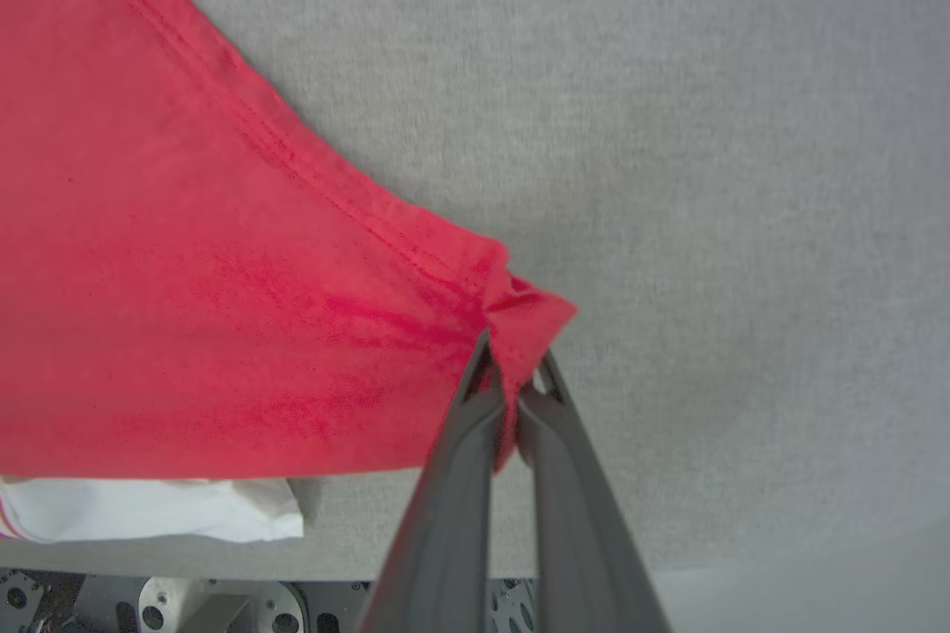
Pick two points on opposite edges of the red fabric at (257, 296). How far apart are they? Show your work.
Actual span ≈ 15.6 cm
Endpoints: (257, 76), (257, 475)
Span in pixels = 475 − 76 = 399 px
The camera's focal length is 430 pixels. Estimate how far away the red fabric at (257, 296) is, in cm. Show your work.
Depth = focal length × actual span ÷ span in pixels = 430 × 15.6 ÷ 399 = 16.8 cm
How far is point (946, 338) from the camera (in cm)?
18.1
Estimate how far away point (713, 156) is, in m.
0.168
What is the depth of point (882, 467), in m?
0.189
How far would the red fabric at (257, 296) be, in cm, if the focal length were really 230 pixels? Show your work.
Depth = focal length × actual span ÷ span in pixels = 230 × 15.6 ÷ 399 = 9.0 cm
